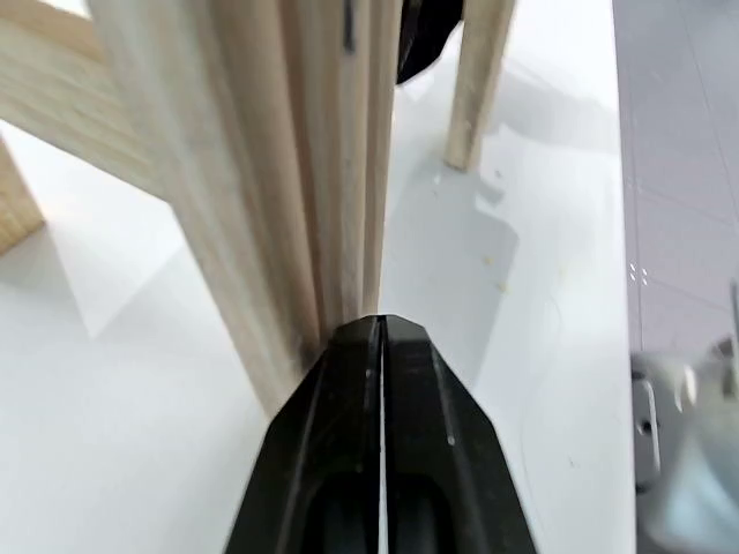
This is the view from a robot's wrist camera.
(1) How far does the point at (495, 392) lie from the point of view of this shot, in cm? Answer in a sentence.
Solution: The camera sees the point at (495, 392) at a depth of 16.3cm.
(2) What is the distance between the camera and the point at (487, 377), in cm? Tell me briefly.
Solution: The point at (487, 377) sits 16.6cm from the camera.
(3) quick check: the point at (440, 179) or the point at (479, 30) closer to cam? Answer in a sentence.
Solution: Between the point at (440, 179) and the point at (479, 30), the lens is nearest to the point at (479, 30).
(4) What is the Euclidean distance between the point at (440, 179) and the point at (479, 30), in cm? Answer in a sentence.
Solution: From the point at (440, 179) to the point at (479, 30) it is 7.8cm.
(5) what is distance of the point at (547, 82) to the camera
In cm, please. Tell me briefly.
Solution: From the lens, the point at (547, 82) is about 30.4cm away.
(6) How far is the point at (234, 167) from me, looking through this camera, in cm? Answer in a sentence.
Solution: The range from the camera to the point at (234, 167) is 5.4cm.
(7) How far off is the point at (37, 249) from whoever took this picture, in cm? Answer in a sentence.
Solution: The range from the camera to the point at (37, 249) is 16.1cm.
